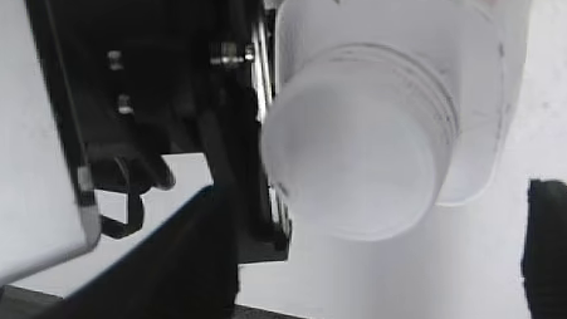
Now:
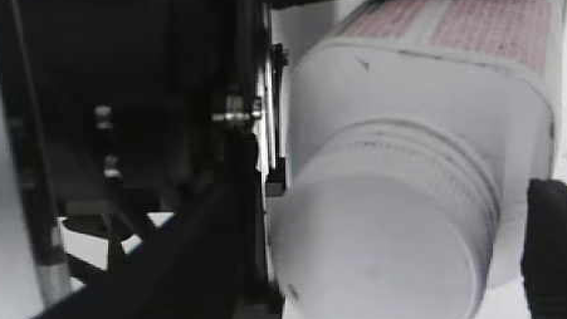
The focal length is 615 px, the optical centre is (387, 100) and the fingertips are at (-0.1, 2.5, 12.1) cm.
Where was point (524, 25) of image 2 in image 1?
out of view
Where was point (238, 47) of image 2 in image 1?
[230, 1]
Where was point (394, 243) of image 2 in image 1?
[365, 137]
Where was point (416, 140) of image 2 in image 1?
[381, 56]
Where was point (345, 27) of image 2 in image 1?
out of view
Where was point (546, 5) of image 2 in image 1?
out of view
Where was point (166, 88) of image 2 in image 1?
[167, 33]
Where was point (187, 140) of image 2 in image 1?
[189, 81]
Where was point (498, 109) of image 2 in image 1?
[453, 32]
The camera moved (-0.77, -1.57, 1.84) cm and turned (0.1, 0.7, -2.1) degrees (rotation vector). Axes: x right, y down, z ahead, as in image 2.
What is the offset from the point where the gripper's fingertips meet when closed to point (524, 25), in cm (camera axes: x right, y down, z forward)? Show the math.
In image 1: out of view, so can't triangulate
Estimated depth ≈ 14.0 cm
Right of the camera = (x − centre x) × depth / focal length = (524 − 387) × 14.0 / 615 = 3.1 cm
Down from the camera = (y − centre y) × depth / focal length = (25 − 100) × 14.0 / 615 = -1.7 cm
Offset = (right, down, depth) − fingertips = (3.1, -1.7, 14.0) − (-0.1, 2.5, 12.1) = (3.2, -4.2, 1.9) cm
Between the fingers? no
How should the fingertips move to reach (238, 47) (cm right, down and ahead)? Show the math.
In image 1: (230, 1)
Lens distortion: small
With the camera's turn undone = (230, 1) rotated by (-0.1, -0.7, 2.1) degrees = (226, -4)
Shift in y = -4 − 47 = -51 px
Pixels from centre = -4 − 100 = -104 px
Depth = (focal length × move down − pixels from centre × move ahead) / shift = (615 × (-1.57) − (-104) × 1.84) / (-51) = (-965.55 − (-191.36)) / (-51) = -774.19 / (-51) = 15.2 cm
Right of the camera = (x − centre x) × depth / focal length = (238 − 387) × 15.2 / 615 = -3.7 cm
Down from the camera = (y − centre y) × depth / focal length = (47 − 100) × 15.2 / 615 = -1.3 cm
Offset = (right, down, depth) − fingertips = (-3.7, -1.3, 15.2) − (-0.1, 2.5, 12.1) = (-3.6, -3.8, 3.1) cm
Between the fingers? no
